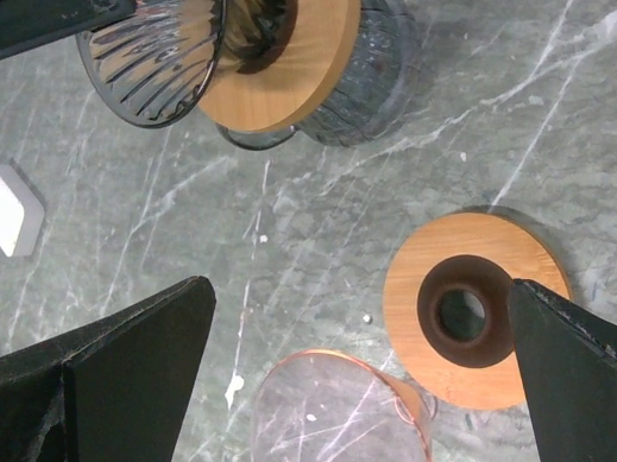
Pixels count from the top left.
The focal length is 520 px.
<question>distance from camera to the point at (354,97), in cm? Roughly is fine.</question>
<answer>Maybe 30 cm.</answer>
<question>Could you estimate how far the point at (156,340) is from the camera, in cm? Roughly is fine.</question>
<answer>The camera is 12 cm from the point at (156,340).</answer>
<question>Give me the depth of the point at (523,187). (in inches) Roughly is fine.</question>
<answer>About 11 in from the camera.</answer>
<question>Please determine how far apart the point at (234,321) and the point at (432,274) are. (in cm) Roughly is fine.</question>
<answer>About 20 cm apart.</answer>
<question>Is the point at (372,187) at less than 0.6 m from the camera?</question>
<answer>Yes.</answer>
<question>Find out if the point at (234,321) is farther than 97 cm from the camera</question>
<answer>No.</answer>
